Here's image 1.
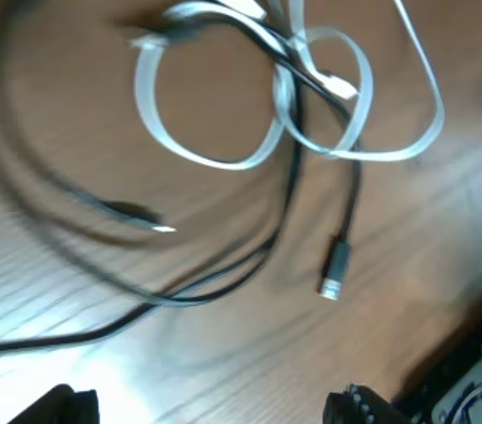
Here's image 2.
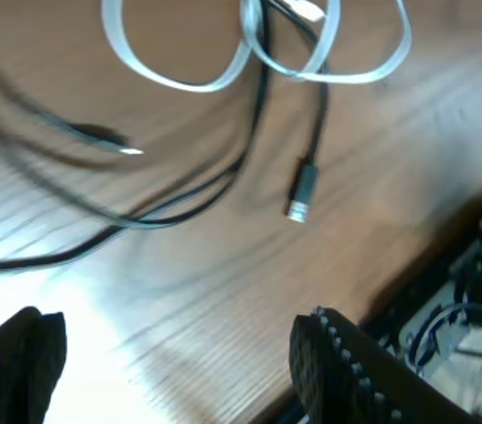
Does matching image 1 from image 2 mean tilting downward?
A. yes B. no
B

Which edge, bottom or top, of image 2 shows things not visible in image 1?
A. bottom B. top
A

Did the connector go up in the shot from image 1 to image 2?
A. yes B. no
A

